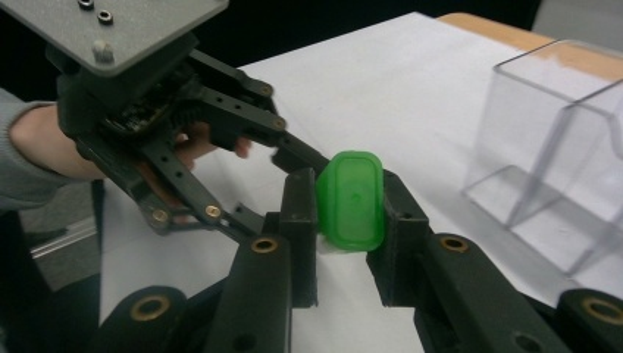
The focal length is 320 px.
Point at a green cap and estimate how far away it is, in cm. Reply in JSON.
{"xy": [351, 200], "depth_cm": 8.6}
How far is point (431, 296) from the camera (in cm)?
7.1
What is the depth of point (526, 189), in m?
0.189
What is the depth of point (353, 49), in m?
0.456
